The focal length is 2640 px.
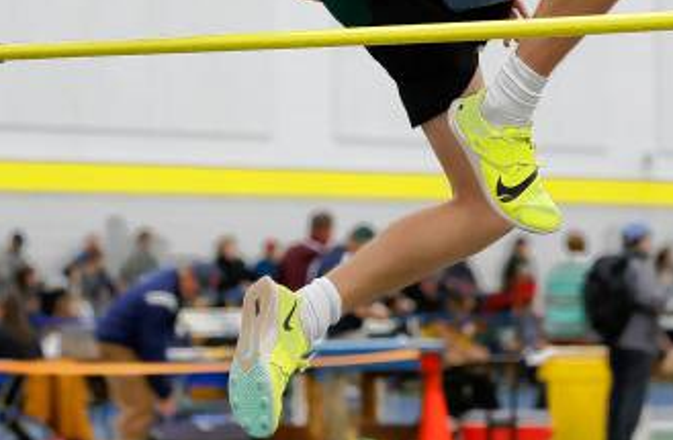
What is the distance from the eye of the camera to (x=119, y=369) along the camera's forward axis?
16.6 meters

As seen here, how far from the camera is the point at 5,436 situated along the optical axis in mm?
21123

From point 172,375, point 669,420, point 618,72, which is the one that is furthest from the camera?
point 618,72

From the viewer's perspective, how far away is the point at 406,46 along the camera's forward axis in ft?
20.2

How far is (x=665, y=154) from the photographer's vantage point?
3281cm

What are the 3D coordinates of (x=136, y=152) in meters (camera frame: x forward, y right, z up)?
(27.69, -2.10, 0.71)

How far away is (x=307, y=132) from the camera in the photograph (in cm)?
2944

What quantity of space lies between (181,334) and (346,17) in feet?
47.8

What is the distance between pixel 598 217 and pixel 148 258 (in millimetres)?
7194

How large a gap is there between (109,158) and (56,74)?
1069 mm

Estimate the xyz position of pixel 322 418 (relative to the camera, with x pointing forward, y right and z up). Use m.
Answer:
(17.64, -0.10, -1.32)

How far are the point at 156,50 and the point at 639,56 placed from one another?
27.0 metres

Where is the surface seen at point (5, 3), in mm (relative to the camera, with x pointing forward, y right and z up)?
(26435, -3320, 2172)

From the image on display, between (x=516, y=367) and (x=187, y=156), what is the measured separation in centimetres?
975

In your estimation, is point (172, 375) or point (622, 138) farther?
point (622, 138)

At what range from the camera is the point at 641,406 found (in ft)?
61.9

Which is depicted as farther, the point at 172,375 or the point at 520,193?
the point at 172,375

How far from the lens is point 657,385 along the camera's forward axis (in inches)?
1145

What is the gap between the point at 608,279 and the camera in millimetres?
18541

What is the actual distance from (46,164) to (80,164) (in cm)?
48

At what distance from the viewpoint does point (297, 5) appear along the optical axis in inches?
1142

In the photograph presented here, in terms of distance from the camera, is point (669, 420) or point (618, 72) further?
point (618, 72)

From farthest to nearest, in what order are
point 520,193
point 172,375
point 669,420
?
point 669,420
point 172,375
point 520,193
